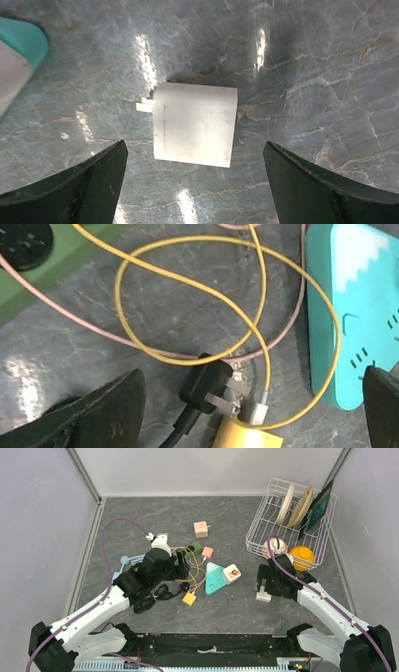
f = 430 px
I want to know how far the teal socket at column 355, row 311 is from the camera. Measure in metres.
0.293 m, roughly.
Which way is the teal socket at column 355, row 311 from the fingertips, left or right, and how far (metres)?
0.069 m to the right or so.
